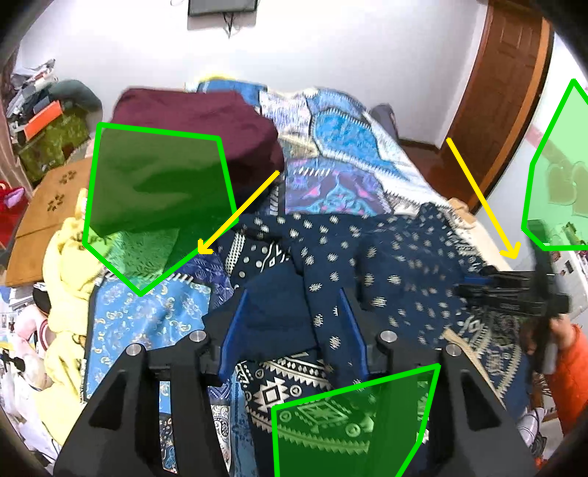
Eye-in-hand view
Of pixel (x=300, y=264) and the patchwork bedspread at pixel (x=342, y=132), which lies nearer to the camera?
pixel (x=300, y=264)

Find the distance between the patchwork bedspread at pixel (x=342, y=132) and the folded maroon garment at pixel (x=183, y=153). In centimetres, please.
49.7

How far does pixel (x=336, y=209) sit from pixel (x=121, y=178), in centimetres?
31.3

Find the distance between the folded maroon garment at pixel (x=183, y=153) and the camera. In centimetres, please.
23.2

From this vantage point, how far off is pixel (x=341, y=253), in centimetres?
26.5

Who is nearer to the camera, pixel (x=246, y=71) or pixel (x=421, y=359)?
pixel (x=421, y=359)

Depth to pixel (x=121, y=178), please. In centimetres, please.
20.5

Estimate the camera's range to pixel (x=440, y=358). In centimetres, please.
6.3

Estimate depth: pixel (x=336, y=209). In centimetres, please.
35.3

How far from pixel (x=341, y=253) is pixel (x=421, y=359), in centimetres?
20.3

